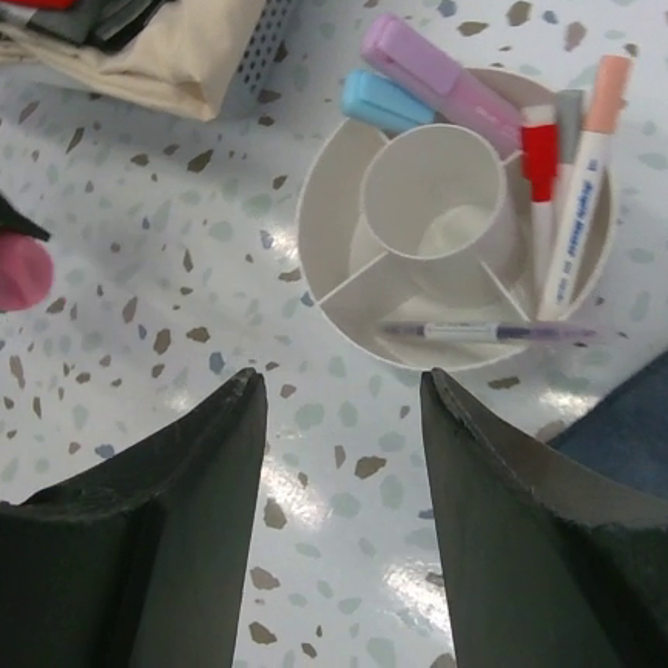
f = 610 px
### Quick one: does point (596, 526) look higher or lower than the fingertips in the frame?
lower

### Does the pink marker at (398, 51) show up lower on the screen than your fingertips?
no

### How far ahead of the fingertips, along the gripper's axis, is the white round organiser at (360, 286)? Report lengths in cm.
11.6 cm

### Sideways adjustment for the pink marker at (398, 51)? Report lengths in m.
0.024 m right

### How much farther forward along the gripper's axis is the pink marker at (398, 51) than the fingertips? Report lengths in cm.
17.6 cm

